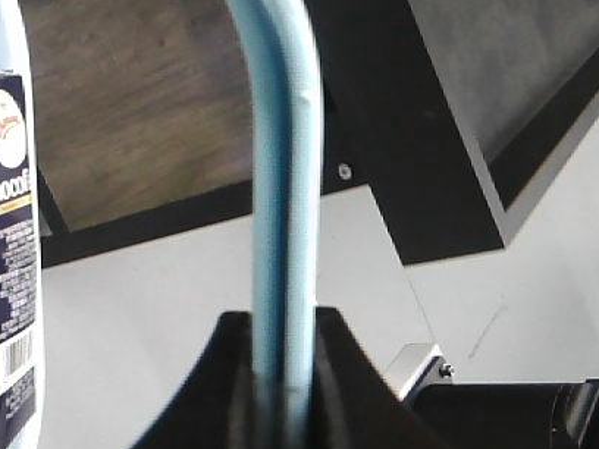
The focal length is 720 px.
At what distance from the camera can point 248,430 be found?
8.5 centimetres

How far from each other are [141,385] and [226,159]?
0.556 metres

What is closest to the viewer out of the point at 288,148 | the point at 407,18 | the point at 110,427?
the point at 288,148

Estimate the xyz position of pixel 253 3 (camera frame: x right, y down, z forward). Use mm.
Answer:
(-6, -28, 91)

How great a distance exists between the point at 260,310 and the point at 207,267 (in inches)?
49.82

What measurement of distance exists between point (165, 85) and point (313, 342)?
72.8 cm

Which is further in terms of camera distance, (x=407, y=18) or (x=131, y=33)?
(x=131, y=33)

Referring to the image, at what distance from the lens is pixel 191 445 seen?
0.079m

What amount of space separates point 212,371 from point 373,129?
53.2cm

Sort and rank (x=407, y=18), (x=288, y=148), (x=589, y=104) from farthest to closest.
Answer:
(x=589, y=104)
(x=407, y=18)
(x=288, y=148)

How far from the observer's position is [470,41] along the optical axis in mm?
790

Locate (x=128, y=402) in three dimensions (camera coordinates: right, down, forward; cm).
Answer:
(-27.3, 28.3, 117.2)

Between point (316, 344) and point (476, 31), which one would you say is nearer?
point (316, 344)

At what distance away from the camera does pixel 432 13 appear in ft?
2.339

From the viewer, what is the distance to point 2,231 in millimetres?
210

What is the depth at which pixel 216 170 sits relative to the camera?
0.805 m

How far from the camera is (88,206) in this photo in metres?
0.964

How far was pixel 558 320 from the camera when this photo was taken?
2.589 metres

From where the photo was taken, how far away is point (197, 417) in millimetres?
85

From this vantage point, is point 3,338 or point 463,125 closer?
point 3,338

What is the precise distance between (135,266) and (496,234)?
2.566 ft

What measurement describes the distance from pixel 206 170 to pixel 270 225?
2.383ft

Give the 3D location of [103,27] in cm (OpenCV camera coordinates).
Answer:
(-22.4, -22.5, 81.2)
